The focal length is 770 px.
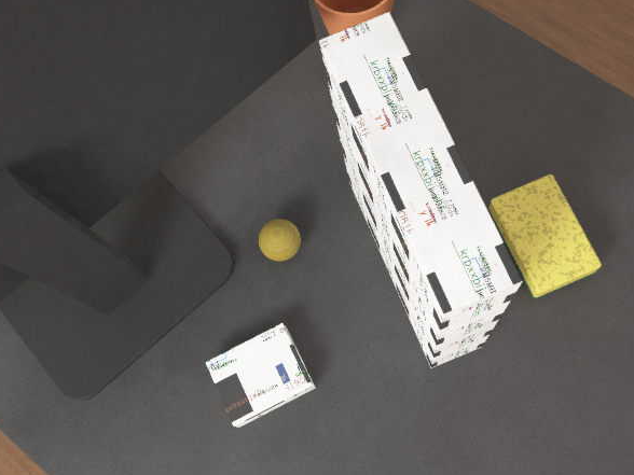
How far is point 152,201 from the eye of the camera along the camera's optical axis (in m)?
0.825

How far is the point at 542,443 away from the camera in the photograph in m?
0.721

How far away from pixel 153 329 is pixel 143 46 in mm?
327

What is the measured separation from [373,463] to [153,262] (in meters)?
0.302

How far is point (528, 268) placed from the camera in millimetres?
737

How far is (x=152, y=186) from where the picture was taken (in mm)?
830

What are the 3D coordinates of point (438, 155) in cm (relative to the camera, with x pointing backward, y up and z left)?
(-50.7, 5.4, -8.0)

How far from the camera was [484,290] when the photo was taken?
47.9 cm

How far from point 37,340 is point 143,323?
112 millimetres

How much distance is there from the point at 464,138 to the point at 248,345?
31.4cm

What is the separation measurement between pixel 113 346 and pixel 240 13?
36.7 cm

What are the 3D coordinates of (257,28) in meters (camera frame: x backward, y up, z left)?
(-0.641, 0.174, 0.050)

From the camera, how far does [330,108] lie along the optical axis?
33.21 inches

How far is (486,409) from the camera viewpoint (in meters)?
0.735

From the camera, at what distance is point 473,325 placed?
1.915 feet

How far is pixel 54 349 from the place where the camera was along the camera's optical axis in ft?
2.596

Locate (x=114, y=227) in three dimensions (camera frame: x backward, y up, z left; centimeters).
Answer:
(-82.2, 1.0, 21.4)
